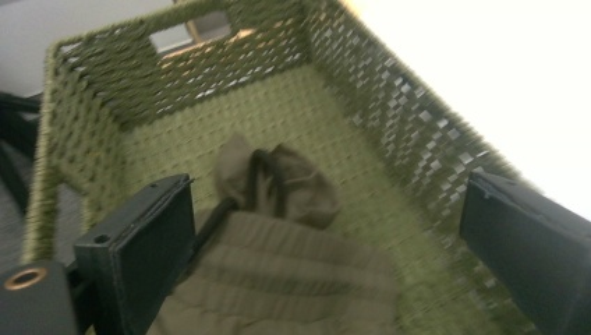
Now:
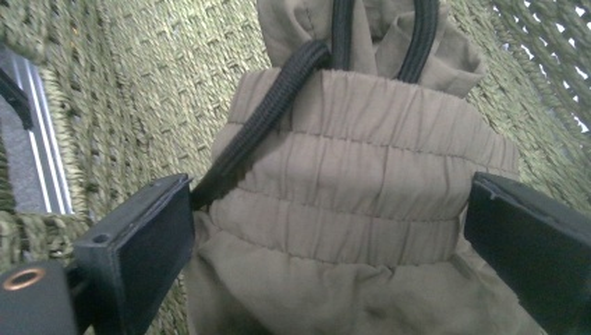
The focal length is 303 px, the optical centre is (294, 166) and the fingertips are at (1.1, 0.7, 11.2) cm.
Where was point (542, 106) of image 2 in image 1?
[419, 229]
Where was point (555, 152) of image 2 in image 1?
[430, 262]
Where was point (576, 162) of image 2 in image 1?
[447, 269]
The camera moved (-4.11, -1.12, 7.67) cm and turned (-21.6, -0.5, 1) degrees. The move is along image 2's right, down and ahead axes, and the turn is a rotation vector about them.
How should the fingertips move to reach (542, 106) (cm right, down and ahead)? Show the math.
Same point in image 1: (419, 229)
Lens distortion: small
Corrected for the turn = (419, 229) rotated by (21.6, 0.5, -1) degrees = (422, 111)
Disparity in x = 422 - 542 = -120 px
Pixels from centre = 422 - 294 = 128 px
Depth = (focal length · move right - pixels from centre · move ahead) / disparity = (303 · (-4.11) - 128 · 7.67) / (-120) = (-1245.33 - 981.76) / (-120) = -2227.09 / (-120) = 18.6 cm
Right of the camera ≈ 15.5 cm
Down from the camera ≈ -3.7 cm
From the fingertips = (right, down, depth) - fingertips = (15.5, -3.7, 18.6) - (1.1, 0.7, 11.2) = (14.4, -4.4, 7.4) cm
Between the fingers? no
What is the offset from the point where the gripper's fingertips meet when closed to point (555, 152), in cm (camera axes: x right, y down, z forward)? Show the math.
Same point in image 1: (430, 262)
Lens distortion: small
Corrected for the turn = (430, 262) rotated by (21.6, 0.5, -1) degrees = (428, 143)
Disparity in x = 428 - 555 = -127 px
Pixels from centre = 428 - 294 = 134 px
Depth = (focal length · move right - pixels from centre · move ahead) / disparity = (303 · (-4.11) - 134 · 7.67) / (-127) = (-1245.33 - 1027.78) / (-127) = -2273.11 / (-127) = 17.9 cm
Right of the camera ≈ 15.6 cm
Down from the camera ≈ -0.8 cm
From the fingertips = (right, down, depth) - fingertips = (15.6, -0.8, 17.9) - (1.1, 0.7, 11.2) = (14.5, -1.5, 6.7) cm
Between the fingers? no
